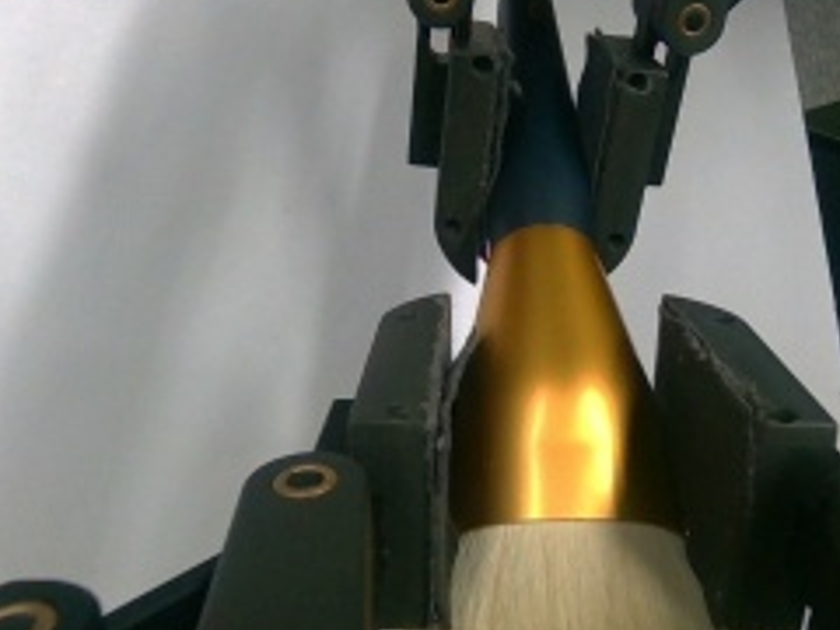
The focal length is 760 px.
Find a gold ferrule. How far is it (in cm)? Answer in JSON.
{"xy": [554, 460], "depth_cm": 7.7}
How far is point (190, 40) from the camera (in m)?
0.218
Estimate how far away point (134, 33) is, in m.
0.216
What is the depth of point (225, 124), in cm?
20.8
